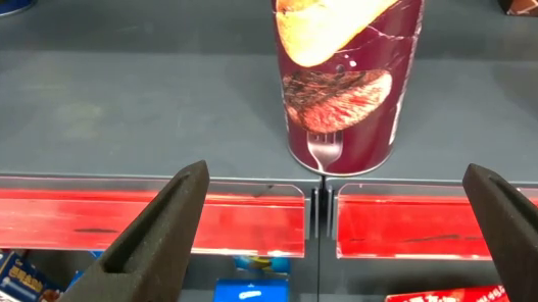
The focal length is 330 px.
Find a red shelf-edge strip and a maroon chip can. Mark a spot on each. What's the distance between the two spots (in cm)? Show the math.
Red shelf-edge strip: at (63, 219), depth ~ 20.0 cm
Maroon chip can: at (347, 40), depth ~ 13.4 cm
Offset in the image plane ~ 18.3 cm
Depth offset = 20.0 - 13.4 = 6.6 cm
Straight-line distance = sqrt(offset in the image plane**2 + depth offset**2) = sqrt(18.3**2 + 6.6**2) = 19.5 cm
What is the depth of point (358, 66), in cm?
14.2
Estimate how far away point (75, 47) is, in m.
0.286
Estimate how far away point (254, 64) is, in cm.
26.9
